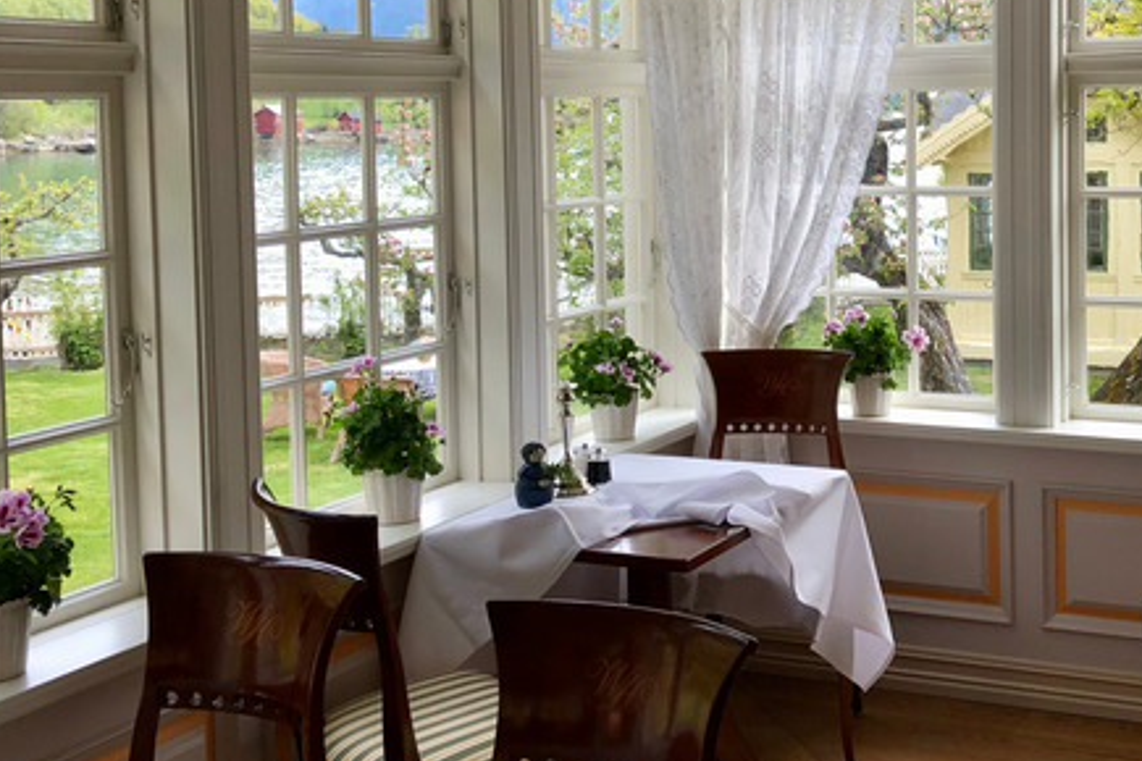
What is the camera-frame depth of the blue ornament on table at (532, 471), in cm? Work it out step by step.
Opposite edges: (535, 442), (534, 509)
Physical size across the view ≈ 15.6 cm
Apparent size = √((535 − 534)² + (509 − 442)²) = 67 px
Focal length ≈ 1640 px
Depth = focal length × physical size ÷ apparent size = 1640 × 15.6 ÷ 67 = 381.9 cm
